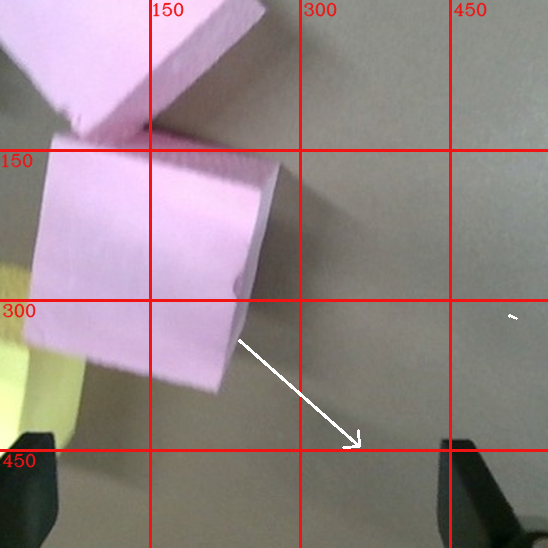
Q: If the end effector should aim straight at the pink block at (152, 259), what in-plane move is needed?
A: Left: 28 millimeters and up: 51 millimeters.
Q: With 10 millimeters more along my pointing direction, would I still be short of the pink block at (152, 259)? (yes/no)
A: Yes.
